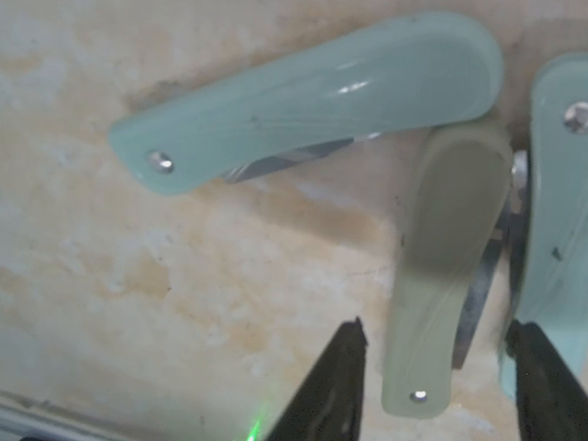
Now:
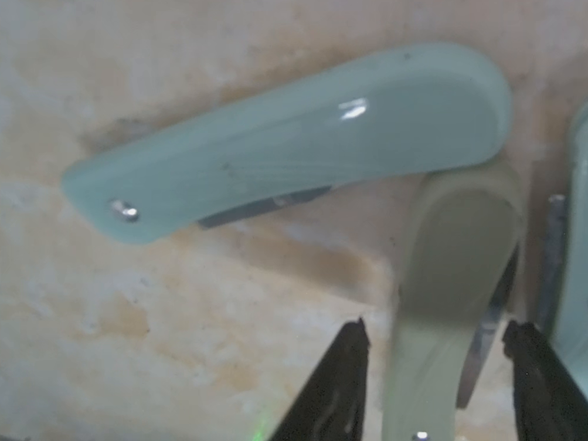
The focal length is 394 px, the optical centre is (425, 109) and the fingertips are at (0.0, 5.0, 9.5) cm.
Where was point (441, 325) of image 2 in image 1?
[439, 277]
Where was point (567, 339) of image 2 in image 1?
[535, 286]
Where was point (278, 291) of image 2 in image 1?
[292, 249]
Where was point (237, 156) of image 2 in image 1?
[265, 109]
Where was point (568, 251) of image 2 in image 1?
[531, 200]
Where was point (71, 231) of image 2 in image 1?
[107, 188]
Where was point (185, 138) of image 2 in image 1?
[220, 93]
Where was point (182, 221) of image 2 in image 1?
[212, 172]
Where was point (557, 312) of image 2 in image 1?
[525, 259]
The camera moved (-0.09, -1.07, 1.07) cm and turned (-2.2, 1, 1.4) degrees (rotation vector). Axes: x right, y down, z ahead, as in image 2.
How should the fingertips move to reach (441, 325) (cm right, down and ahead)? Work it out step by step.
In image 1: (439, 277)
Lens distortion: small
Corrected for the turn = (439, 277) rotated by (2.2, -1, -1.4) degrees = (436, 259)
Shift in y = 259 - 325 = -66 px
Pixels from centre = 259 - 109 = 150 px
Depth = (focal length × move down - pixels from centre × move ahead) / shift = (394 × (-1.07) - 150 × 1.07) / (-66) = (-421.58 - 160.5) / (-66) = -582.08 / (-66) = 8.8 cm
Right of the camera ≈ 0.3 cm
Down from the camera ≈ 4.5 cm
Offset = (right, down, depth) - fingertips = (0.3, 4.5, 8.8) - (0.0, 5.0, 9.5) = (0.3, -0.5, -0.7) cm
Between the fingers? yes
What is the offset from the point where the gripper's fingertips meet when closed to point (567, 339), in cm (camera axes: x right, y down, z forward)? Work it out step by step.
In image 1: (535, 286)
Lens distortion: small
Corrected for the turn = (535, 286) rotated by (2.2, -1, -1.4) degrees = (530, 265)
Shift in y = 265 - 339 = -74 px
Pixels from centre = 265 - 109 = 156 px
Depth = (focal length × move down - pixels from centre × move ahead) / shift = (394 × (-1.07) - 156 × 1.07) / (-74) = (-421.58 - 166.92) / (-74) = -588.5 / (-74) = 8.0 cm
Right of the camera ≈ 2.8 cm
Down from the camera ≈ 4.3 cm
Offset = (right, down, depth) - fingertips = (2.8, 4.3, 8.0) - (0.0, 5.0, 9.5) = (2.8, -0.7, -1.5) cm
Between the fingers? maybe
